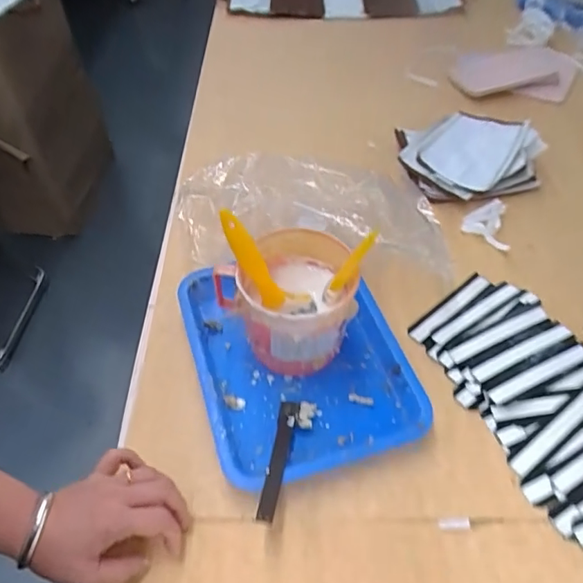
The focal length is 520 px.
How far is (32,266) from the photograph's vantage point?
1.487 metres

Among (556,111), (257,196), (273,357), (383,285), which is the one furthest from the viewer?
(556,111)

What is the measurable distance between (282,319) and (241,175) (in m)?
0.325

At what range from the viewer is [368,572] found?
0.465 m

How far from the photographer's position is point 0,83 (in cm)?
122.1

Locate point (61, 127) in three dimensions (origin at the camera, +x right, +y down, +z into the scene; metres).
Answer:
(-0.582, -0.414, 1.317)

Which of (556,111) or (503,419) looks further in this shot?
(556,111)

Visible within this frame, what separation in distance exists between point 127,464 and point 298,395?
0.619ft

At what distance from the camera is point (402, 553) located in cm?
47.5

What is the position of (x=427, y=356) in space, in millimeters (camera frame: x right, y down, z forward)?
(158, 76, 603)

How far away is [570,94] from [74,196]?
1.238 m

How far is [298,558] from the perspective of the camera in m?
0.470

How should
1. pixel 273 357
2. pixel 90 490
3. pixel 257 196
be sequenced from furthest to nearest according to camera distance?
pixel 257 196, pixel 273 357, pixel 90 490

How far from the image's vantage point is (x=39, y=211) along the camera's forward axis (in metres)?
1.426

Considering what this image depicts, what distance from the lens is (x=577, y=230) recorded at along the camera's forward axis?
73.8 cm

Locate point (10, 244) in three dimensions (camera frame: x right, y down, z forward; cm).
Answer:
(-79.5, -13.4, 147.0)

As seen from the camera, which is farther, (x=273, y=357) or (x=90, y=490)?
(x=273, y=357)

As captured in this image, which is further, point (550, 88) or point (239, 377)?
point (550, 88)

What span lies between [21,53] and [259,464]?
3.743ft

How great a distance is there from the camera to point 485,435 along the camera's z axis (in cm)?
54.8

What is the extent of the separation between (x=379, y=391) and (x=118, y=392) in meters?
1.137

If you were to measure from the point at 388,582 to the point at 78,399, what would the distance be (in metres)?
1.247

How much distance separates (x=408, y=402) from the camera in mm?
556
